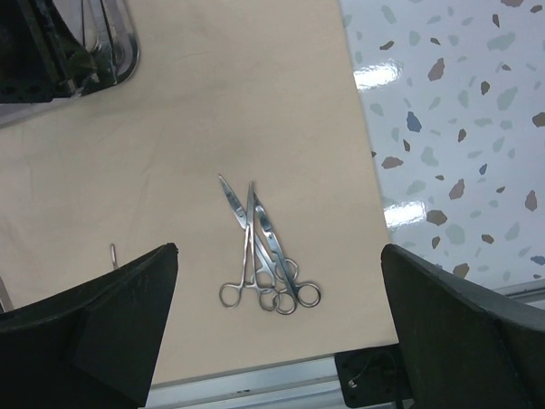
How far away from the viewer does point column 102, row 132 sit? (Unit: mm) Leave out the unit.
378
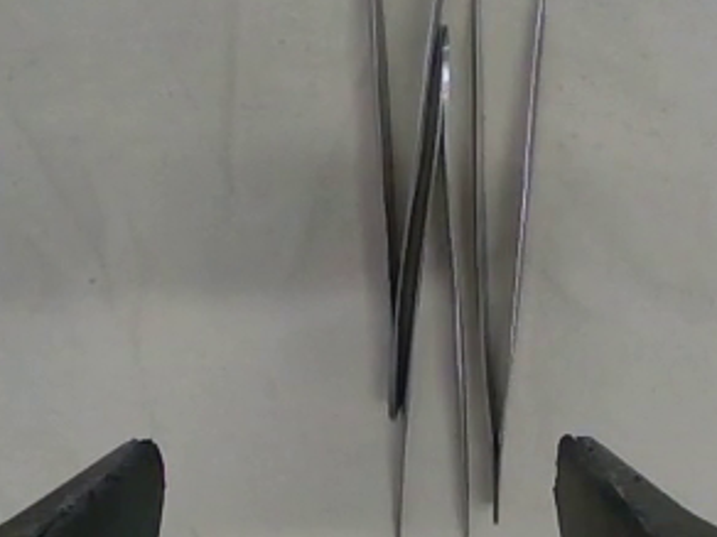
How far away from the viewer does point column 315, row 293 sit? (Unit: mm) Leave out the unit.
211
